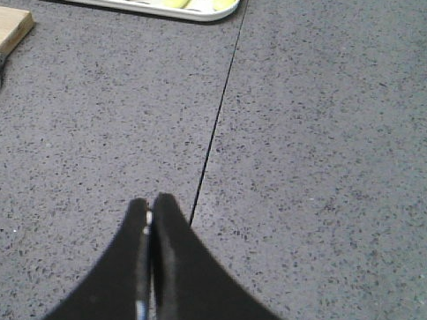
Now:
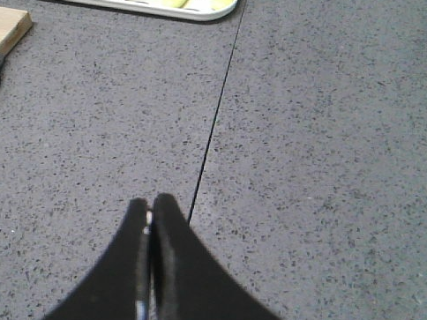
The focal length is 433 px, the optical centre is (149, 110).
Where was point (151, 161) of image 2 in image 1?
[153, 162]
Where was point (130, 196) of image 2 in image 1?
[131, 196]
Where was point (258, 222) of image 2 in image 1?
[260, 223]
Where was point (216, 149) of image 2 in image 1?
[218, 149]
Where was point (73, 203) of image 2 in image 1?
[75, 203]
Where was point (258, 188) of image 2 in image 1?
[260, 188]
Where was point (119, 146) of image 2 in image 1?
[121, 147]
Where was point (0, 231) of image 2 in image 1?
[2, 231]
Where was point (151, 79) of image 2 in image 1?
[153, 80]
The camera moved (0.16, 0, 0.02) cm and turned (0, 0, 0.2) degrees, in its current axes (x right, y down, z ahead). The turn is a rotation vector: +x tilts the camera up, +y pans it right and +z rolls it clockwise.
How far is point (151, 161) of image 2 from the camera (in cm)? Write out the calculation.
Match in image 1: (153, 162)
Lens distortion: small
Corrected for the turn = (153, 162) rotated by (0, 0, -0.2) degrees = (153, 162)
Parallax in x = 153 - 151 = 2 px, too small to triangulate
Depth by eye: about 31.7 cm
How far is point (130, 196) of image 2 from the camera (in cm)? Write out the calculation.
Match in image 1: (131, 196)
Lens distortion: small
Corrected for the turn = (131, 196) rotated by (0, 0, -0.2) degrees = (131, 196)
Parallax in x = 131 - 130 = 1 px, too small to triangulate
Depth by eye: about 29.7 cm
